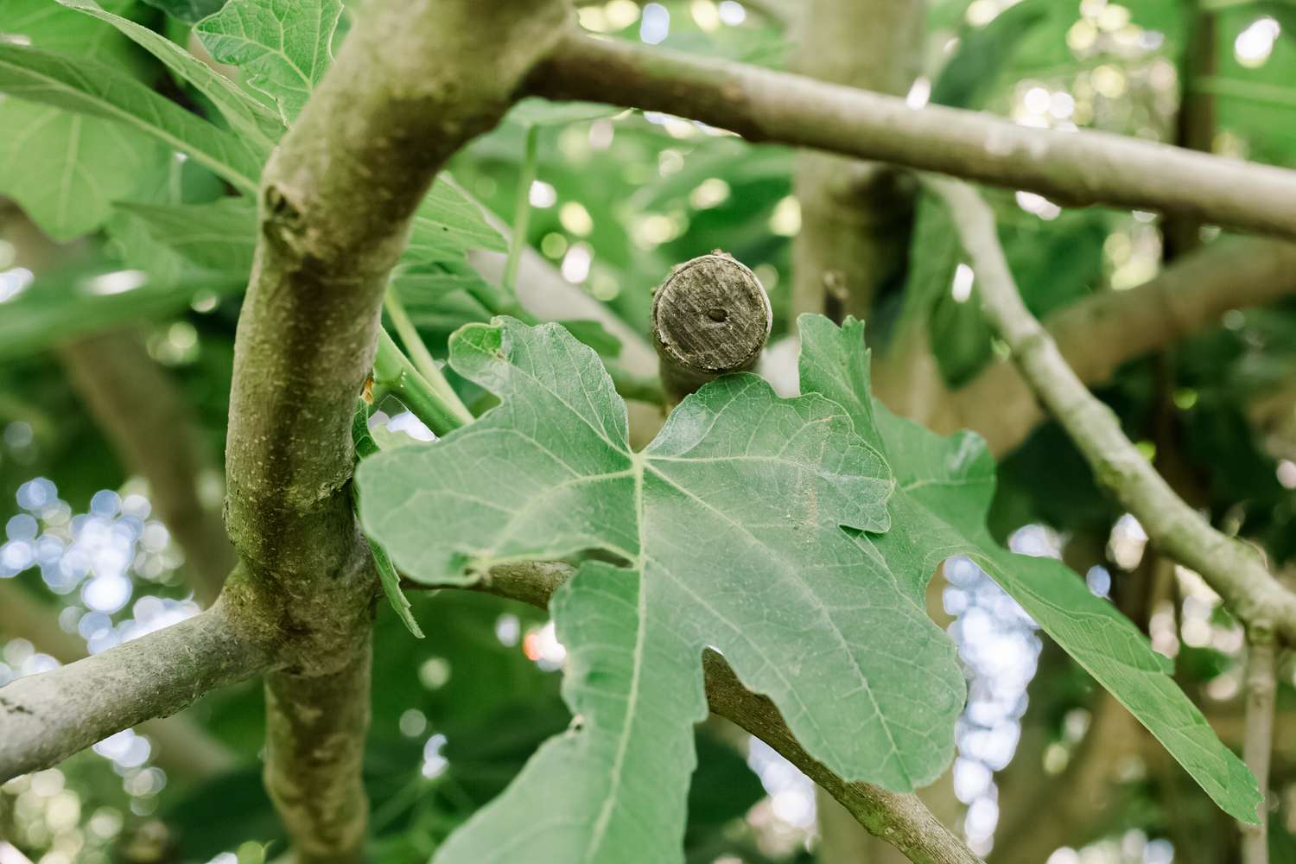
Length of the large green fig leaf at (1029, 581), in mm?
193 mm

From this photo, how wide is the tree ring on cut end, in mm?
32 mm

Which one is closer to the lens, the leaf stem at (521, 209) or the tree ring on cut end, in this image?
the tree ring on cut end

